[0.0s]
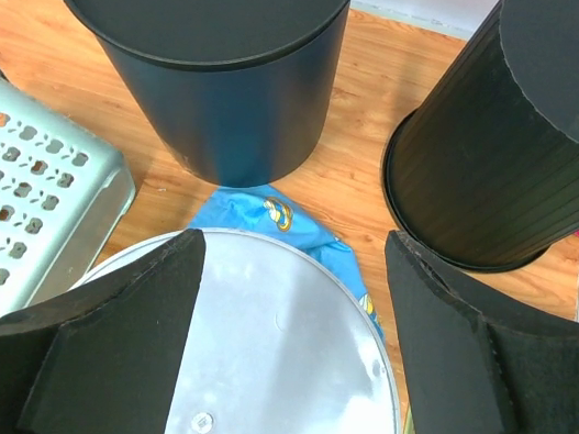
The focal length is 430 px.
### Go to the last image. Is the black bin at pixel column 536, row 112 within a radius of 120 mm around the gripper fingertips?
No

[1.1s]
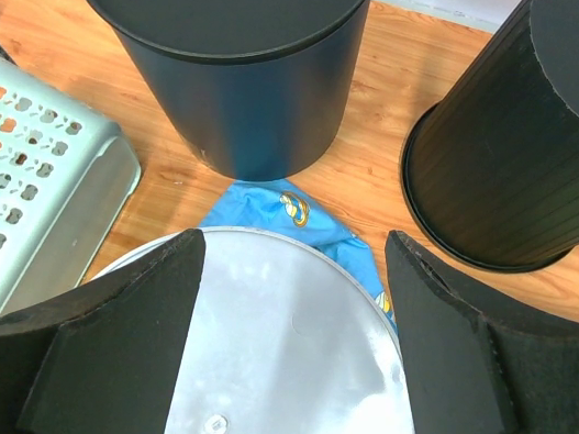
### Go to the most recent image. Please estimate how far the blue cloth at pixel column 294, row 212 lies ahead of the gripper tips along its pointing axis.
Around 212 mm

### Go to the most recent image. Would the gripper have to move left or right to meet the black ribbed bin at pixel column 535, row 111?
Right

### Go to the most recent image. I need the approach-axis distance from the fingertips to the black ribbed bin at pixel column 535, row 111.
Around 141 mm

